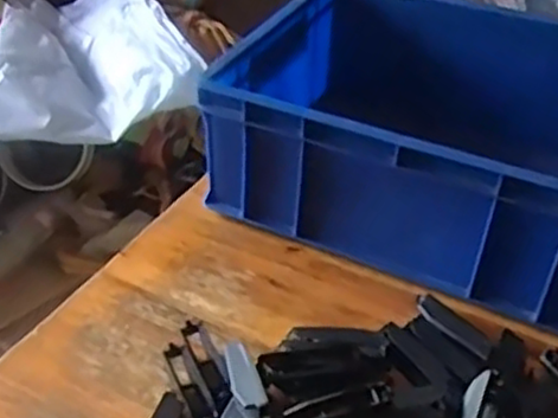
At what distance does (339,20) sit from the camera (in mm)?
841

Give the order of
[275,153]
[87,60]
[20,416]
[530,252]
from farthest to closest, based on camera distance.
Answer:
[87,60] → [275,153] → [530,252] → [20,416]

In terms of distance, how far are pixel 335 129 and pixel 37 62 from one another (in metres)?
1.012

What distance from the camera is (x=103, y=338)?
0.582 meters

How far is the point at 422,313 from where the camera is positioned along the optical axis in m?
0.611

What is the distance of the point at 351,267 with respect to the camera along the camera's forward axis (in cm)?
66.1

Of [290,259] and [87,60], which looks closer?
[290,259]

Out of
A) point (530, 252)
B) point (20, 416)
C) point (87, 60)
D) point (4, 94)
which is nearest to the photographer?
point (20, 416)

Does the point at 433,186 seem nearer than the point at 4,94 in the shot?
Yes

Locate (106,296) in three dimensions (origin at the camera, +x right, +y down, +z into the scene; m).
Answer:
(-0.135, 0.068, 0.617)

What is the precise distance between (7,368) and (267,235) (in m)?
0.250

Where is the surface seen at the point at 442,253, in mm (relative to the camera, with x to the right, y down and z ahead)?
(122, 35, 632)

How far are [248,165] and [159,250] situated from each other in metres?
0.101

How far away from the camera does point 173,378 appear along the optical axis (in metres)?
0.547

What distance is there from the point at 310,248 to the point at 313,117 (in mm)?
125

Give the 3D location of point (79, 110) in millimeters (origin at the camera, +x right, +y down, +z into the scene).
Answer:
(-350, -173, 1409)

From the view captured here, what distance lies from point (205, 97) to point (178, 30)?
2.931ft

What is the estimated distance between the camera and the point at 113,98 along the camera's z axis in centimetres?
147.0

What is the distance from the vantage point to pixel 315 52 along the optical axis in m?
0.823

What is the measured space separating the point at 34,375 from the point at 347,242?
0.892 feet

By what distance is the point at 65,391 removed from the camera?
1.780ft

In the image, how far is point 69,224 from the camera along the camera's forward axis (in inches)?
57.43

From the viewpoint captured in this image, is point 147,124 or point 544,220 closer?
point 544,220
